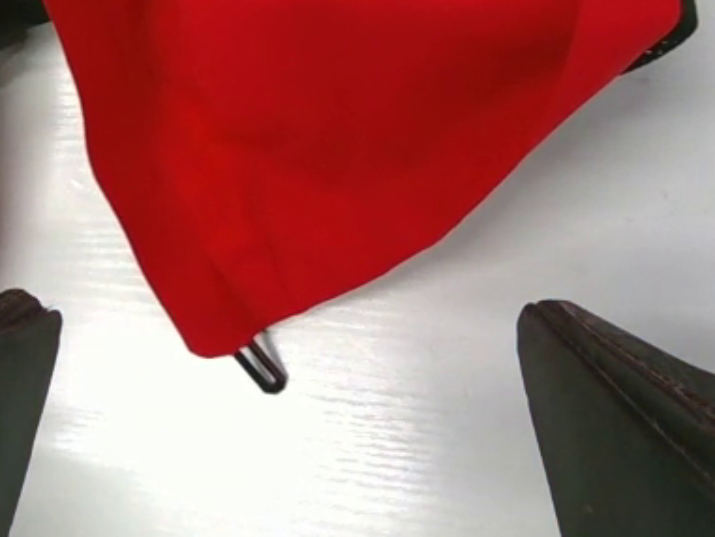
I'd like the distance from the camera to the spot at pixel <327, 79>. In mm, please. 196 millimeters from the camera.
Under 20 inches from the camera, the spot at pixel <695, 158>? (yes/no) yes
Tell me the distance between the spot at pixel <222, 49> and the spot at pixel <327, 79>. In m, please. Best guess: 0.03 meters.
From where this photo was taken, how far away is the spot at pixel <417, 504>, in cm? Roughly 27 centimeters.
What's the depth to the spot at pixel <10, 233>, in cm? Roughly 27 centimeters from the viewpoint.
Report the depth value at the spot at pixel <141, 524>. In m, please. Estimated at 0.28 meters.
